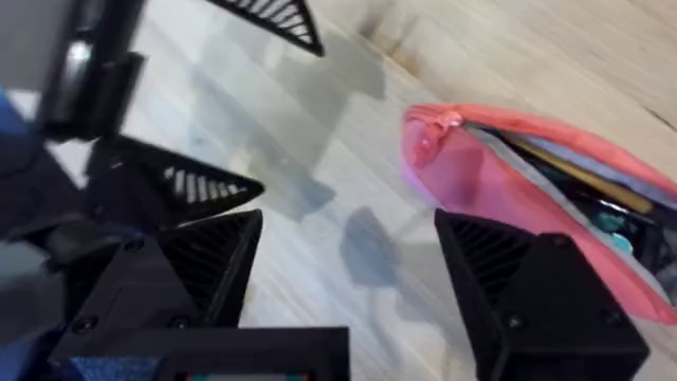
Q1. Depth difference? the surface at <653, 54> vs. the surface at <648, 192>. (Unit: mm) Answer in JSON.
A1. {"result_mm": 71}

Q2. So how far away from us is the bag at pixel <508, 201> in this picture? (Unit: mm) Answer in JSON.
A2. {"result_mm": 273}

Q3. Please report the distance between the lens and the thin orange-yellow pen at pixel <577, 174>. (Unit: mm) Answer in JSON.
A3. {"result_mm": 276}

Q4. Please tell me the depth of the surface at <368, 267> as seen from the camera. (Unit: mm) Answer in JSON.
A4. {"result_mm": 372}

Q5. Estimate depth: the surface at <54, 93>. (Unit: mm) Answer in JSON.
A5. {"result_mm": 174}

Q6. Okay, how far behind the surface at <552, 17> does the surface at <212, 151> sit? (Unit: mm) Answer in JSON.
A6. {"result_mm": 107}

